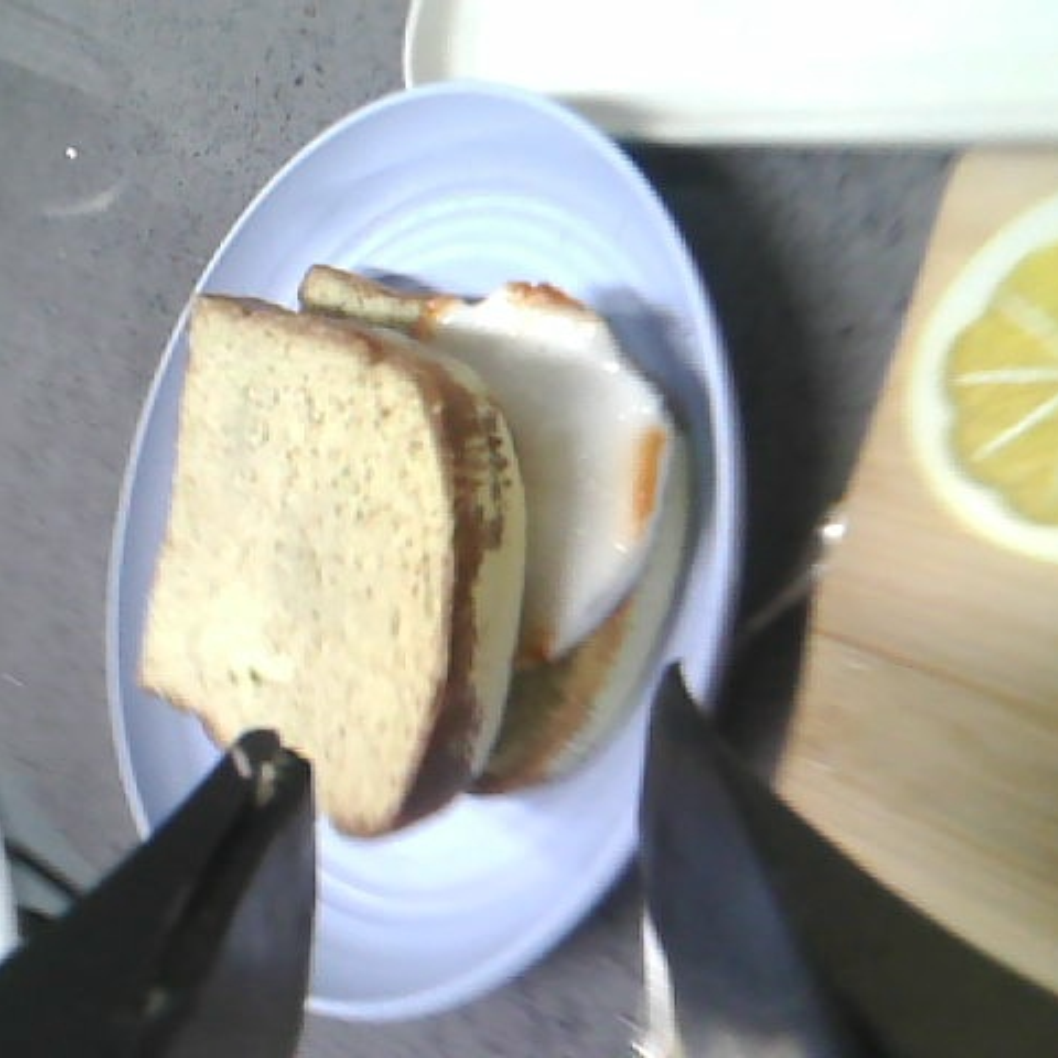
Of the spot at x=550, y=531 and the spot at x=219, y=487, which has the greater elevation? The spot at x=219, y=487 is higher.
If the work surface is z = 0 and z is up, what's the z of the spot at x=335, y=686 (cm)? It's 4.2 cm up.
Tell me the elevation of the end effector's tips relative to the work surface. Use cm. I'd estimate 9.1 cm.
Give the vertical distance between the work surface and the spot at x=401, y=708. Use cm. Its height is 4.3 cm.
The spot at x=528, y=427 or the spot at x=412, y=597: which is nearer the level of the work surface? It's the spot at x=528, y=427.
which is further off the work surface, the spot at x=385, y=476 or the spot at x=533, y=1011 It's the spot at x=385, y=476.
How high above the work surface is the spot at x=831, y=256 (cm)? Its height is 0.0 cm.
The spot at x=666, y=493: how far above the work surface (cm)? Its height is 1.7 cm.
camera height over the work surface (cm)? It's 17.7 cm up.
